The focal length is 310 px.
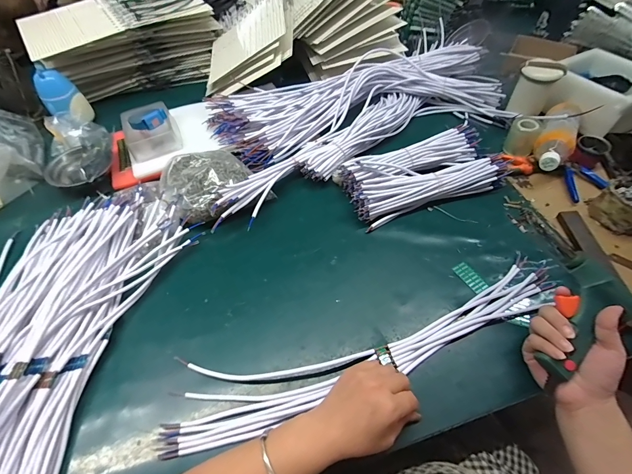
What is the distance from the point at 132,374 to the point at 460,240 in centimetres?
55.3

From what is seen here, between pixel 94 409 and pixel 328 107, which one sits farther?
pixel 328 107

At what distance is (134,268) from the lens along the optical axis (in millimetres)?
503

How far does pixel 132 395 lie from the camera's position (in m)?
0.411

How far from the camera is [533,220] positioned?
1.319 feet

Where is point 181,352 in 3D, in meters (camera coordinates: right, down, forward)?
(-0.190, 0.164, 0.443)

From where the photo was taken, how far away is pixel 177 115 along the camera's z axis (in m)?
0.748

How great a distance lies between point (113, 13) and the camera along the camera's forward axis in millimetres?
787

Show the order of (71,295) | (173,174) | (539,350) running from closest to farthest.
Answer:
1. (539,350)
2. (71,295)
3. (173,174)

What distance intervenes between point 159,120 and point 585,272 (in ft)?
2.582

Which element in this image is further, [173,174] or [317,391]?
[173,174]

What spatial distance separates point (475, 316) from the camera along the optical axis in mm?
459

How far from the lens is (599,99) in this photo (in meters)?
0.648

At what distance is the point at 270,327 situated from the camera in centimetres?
46.7

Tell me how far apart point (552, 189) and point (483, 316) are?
0.343 metres

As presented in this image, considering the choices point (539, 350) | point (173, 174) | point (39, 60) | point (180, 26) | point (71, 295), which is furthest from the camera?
point (180, 26)

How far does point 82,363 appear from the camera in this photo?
0.421m

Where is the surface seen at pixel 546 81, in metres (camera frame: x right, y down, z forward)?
(0.496, -0.336, 0.672)

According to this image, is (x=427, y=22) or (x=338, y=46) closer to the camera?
(x=338, y=46)

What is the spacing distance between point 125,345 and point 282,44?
2.330 ft

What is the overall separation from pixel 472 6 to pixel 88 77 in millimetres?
1193

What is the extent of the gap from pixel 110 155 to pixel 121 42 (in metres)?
0.313

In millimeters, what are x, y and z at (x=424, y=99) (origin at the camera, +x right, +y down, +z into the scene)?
(278, -353, 802)
